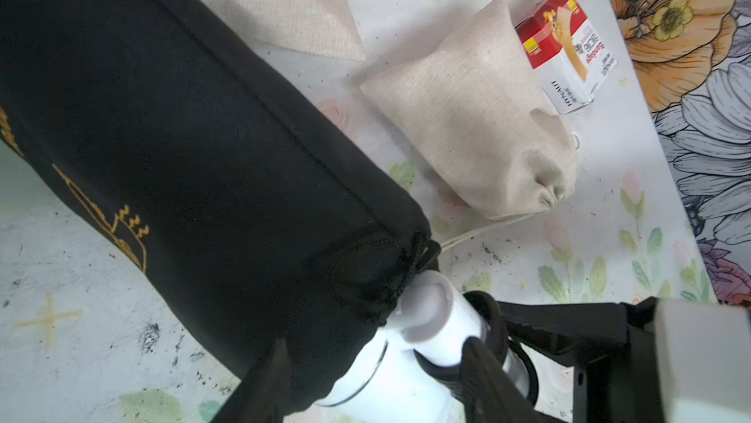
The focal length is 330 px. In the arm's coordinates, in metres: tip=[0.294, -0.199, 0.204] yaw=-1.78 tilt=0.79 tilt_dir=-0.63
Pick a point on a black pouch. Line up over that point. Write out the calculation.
Black pouch: at (151, 94)
Where the gripper would land: (336, 327)
Offset right in the image ≈ -0.080 m
Offset up in the image ≈ 0.088 m
Image right, in the arm's axes = (cos(yaw), sin(yaw)) = (cos(-1.78), sin(-1.78)) = (-0.208, -0.978)
Image up, in the arm's axes = (-sin(yaw), cos(yaw)) = (0.978, -0.208)
Move = offset right * image right + offset up * image up = -0.080 * (-0.208, -0.978) + 0.088 * (0.978, -0.208) = (0.103, 0.060) m
Target = tip + move = (0.294, -0.199) + (0.103, 0.060) = (0.397, -0.139) m
Distance to move = sqrt(0.103^2 + 0.060^2) = 0.119 m
Lined up already (within 0.02 m)? 0.119 >= 0.02, so no
